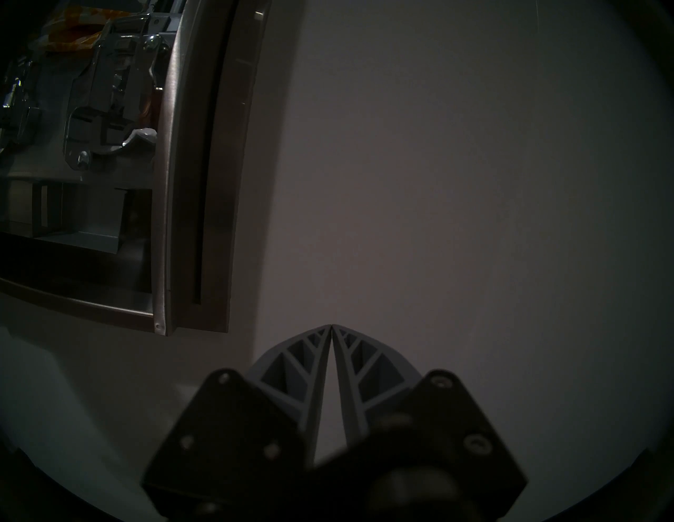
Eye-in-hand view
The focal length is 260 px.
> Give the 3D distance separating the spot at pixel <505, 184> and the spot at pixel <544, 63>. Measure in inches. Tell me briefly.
Somewhere around 5.8 inches.
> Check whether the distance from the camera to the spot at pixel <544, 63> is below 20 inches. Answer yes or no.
yes
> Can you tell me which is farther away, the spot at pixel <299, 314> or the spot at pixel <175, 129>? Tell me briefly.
It's the spot at pixel <299, 314>.
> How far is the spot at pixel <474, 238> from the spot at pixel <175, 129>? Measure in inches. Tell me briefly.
~9.7 inches
